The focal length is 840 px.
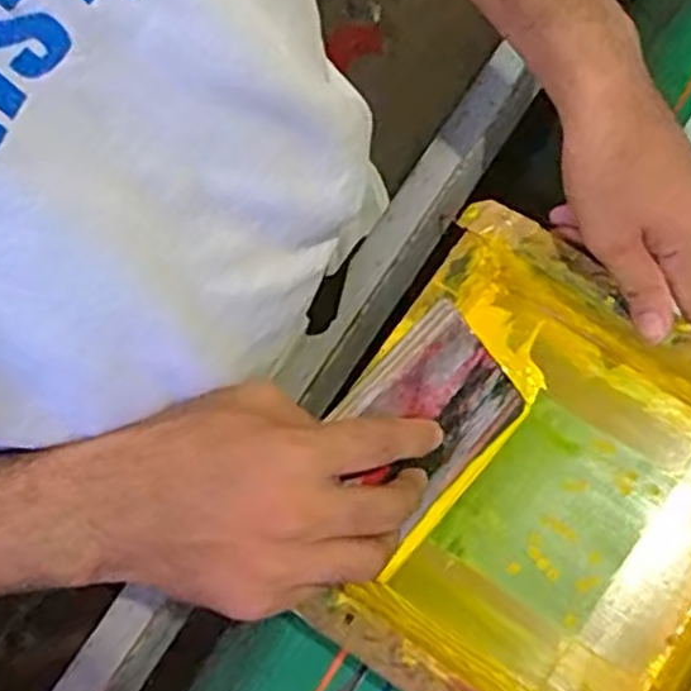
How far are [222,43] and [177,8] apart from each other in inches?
0.98

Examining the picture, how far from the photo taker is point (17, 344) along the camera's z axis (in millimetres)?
299

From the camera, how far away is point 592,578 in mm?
441

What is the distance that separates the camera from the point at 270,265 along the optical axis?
1.258 feet

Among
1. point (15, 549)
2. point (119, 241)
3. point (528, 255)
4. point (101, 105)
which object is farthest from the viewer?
point (528, 255)

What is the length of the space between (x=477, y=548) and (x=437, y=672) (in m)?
0.08

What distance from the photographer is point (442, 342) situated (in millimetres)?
387

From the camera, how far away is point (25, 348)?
302mm

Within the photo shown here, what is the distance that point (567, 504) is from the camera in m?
0.45

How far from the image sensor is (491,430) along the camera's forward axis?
1.467 feet

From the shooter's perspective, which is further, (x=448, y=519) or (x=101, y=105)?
(x=448, y=519)

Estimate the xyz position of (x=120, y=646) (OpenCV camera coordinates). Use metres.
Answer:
(-0.122, 0.166, 0.480)

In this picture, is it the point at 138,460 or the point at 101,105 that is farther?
the point at 138,460

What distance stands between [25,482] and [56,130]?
0.17 m

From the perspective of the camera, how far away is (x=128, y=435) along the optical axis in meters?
0.36

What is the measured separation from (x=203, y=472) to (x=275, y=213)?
113mm

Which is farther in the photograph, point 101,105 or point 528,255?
point 528,255

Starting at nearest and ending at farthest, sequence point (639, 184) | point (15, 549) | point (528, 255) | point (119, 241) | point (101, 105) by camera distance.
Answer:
point (101, 105) → point (119, 241) → point (15, 549) → point (639, 184) → point (528, 255)

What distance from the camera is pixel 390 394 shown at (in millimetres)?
383

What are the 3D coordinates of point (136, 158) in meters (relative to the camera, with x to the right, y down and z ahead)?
(-0.066, -0.060, 0.279)

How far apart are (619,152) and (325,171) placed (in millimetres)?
145

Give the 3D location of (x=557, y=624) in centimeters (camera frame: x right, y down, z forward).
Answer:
(11.5, 15.1, 43.9)

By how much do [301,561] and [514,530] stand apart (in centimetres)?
15.8
